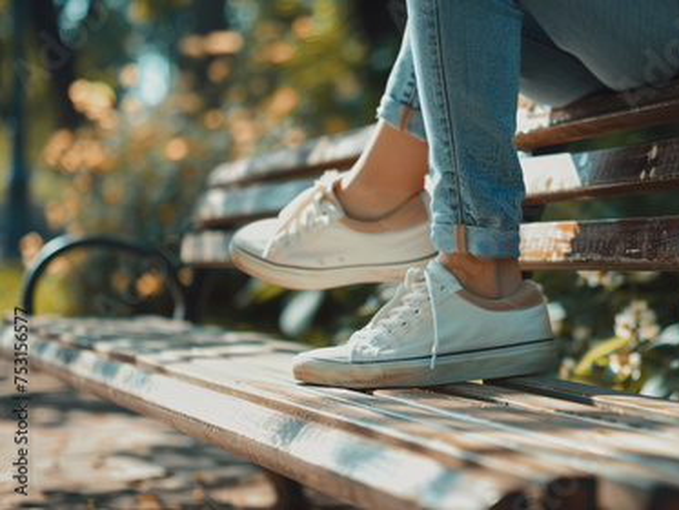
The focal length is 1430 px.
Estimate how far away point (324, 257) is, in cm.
161.0
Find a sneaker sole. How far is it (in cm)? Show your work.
Position in the image: (441, 372)
Edge pixels: (297, 379), (556, 357)
Size in pixels = √((556 - 297)² + (379 - 357)²) = 260 px
Actual size ≈ 25.4 cm
Depth = focal length × actual size / size in pixels = 1430 × 25.4 / 260 = 139.7 cm
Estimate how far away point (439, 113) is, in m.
1.380
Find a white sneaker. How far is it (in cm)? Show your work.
Position in the image: (439, 337)
Edge pixels: (293, 361), (548, 321)
Size in pixels = √((548 - 293)² + (361 - 321)²) = 258 px
Actual size ≈ 25.3 cm
Depth = focal length × actual size / size in pixels = 1430 × 25.3 / 258 = 140.2 cm
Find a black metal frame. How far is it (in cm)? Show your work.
Position in the image: (106, 243)
Edge pixels: (35, 259), (193, 290)
Size in pixels = √((193 - 35)² + (290 - 259)²) = 161 px
Actual size ≈ 26.6 cm
Depth = focal length × actual size / size in pixels = 1430 × 26.6 / 161 = 236.3 cm
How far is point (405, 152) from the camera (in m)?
1.613
